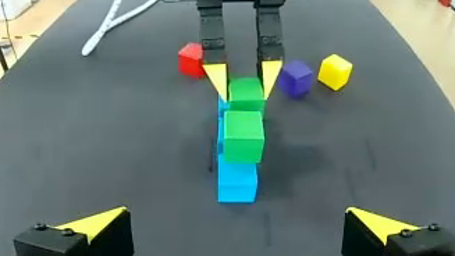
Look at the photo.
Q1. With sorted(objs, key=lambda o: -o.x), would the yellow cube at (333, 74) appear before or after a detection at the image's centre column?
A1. before

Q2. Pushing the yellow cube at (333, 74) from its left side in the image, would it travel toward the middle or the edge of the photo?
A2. the edge

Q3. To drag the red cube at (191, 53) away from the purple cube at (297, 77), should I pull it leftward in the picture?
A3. yes

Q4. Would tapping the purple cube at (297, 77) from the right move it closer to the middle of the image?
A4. yes

